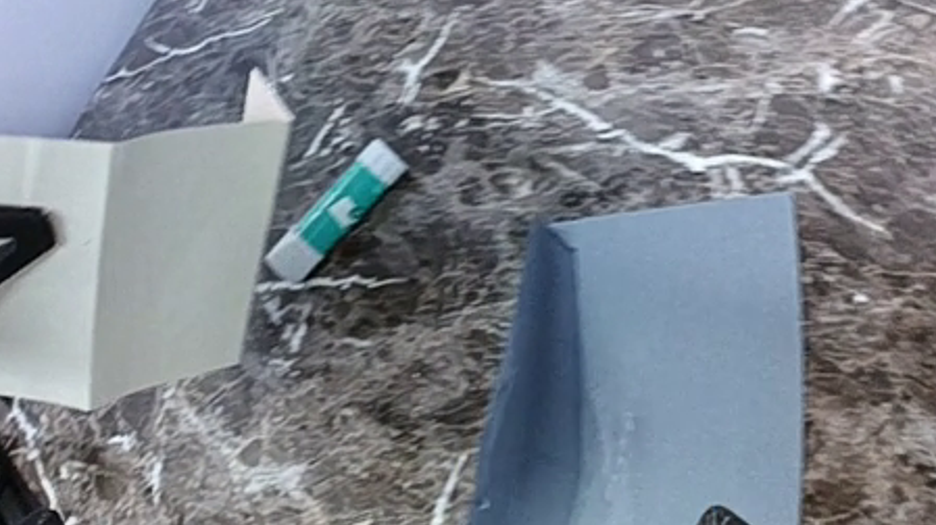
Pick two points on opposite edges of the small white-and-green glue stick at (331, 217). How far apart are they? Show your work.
True size ≈ 9.0 cm
Edges: (278, 276), (392, 152)
Size in pixels = √((392 − 278)² + (276 − 152)²) = 168 px
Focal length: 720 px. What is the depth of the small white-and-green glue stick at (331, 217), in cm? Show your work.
Depth = focal length × true size / size in pixels = 720 × 9.0 / 168 = 38.6 cm
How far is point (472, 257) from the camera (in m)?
0.332
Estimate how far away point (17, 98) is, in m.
0.732
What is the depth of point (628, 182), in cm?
30.0
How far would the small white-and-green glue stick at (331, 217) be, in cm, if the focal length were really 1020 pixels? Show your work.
Depth = focal length × true size / size in pixels = 1020 × 9.0 / 168 = 54.6 cm
